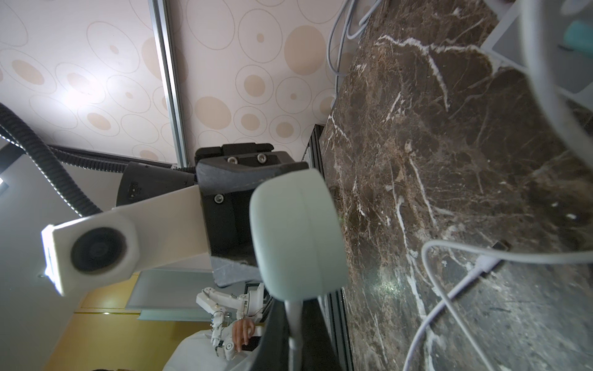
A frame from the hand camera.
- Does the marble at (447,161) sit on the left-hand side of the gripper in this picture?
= no
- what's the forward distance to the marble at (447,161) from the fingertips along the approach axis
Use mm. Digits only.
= 131
